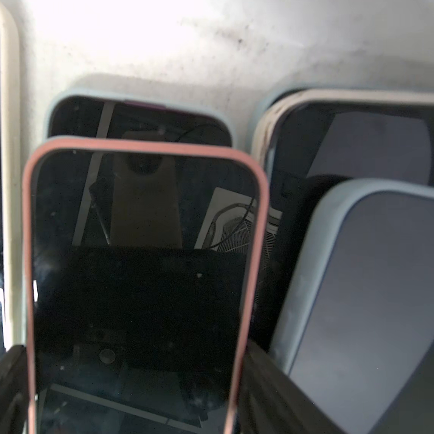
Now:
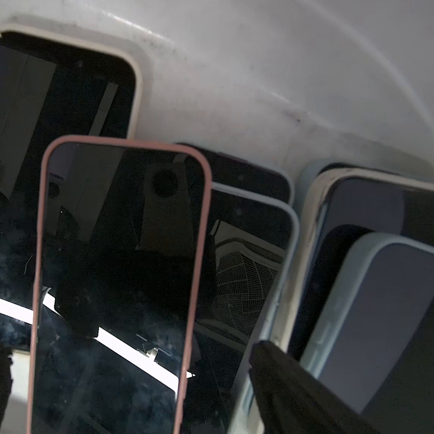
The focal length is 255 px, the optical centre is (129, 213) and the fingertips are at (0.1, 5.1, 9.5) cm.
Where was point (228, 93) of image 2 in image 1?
[137, 18]
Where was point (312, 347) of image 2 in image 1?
[275, 348]
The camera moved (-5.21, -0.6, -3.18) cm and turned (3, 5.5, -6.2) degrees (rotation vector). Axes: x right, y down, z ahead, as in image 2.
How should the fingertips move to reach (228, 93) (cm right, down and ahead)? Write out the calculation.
Match in image 1: (137, 18)
Lens distortion: small
Corrected for the turn = (137, 18) rotated by (-3, -5.5, 6.2) degrees = (132, 39)
Parallax in x = 132 - 228 = -96 px
Pixels from centre = 132 - 129 = 3 px
Depth = (focal length · move right - pixels from centre · move ahead) / parallax = (255 · (-5.21) - 3 · (-3.18)) / (-96) = (-1328.55 - (-9.54)) / (-96) = -1319.01 / (-96) = 13.7 cm
Right of the camera ≈ 5.4 cm
Down from the camera ≈ -6.1 cm
From the fingertips = (right, down, depth) - fingertips = (5.4, -6.1, 13.7) - (0.1, 5.1, 9.5) = (5.3, -11.2, 4.2) cm
Between the fingers? no
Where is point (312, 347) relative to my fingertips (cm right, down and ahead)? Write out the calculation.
Match in image 1: (275, 348)
Lens distortion: small
Corrected for the turn = (275, 348) rotated by (-3, -5.5, 6.2) degrees = (232, 372)
Parallax in x = 232 - 312 = -80 px
Pixels from centre = 232 - 129 = 103 px
Depth = (focal length · move right - pixels from centre · move ahead) / parallax = (255 · (-5.21) - 103 · (-3.18)) / (-80) = (-1328.55 - (-327.54)) / (-80) = -1001.01 / (-80) = 12.5 cm
Right of the camera ≈ 9.0 cm
Down from the camera ≈ 6.2 cm
From the fingertips = (right, down, depth) - fingertips = (9.0, 6.2, 12.5) - (0.1, 5.1, 9.5) = (8.9, 1.1, 3.0) cm
Between the fingers? no
